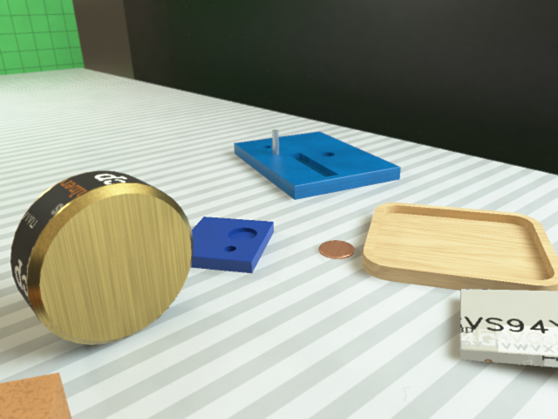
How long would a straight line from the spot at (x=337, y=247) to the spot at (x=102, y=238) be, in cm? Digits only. 17
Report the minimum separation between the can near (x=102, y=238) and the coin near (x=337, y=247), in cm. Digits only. 10
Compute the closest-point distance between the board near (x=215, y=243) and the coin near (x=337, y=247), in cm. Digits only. 4
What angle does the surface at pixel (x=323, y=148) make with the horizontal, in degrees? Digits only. 2
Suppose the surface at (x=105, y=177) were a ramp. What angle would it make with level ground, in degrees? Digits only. 7
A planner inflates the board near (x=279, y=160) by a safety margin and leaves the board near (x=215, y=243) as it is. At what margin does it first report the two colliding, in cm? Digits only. 7
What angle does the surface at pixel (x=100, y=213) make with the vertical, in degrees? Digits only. 0
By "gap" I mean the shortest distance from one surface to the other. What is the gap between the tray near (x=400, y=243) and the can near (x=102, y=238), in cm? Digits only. 11
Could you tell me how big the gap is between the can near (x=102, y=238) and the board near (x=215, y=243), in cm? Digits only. 3
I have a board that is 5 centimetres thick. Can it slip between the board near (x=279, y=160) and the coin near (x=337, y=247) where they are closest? Yes.
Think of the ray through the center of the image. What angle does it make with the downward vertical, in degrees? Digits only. 67
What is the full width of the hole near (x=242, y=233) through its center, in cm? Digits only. 2
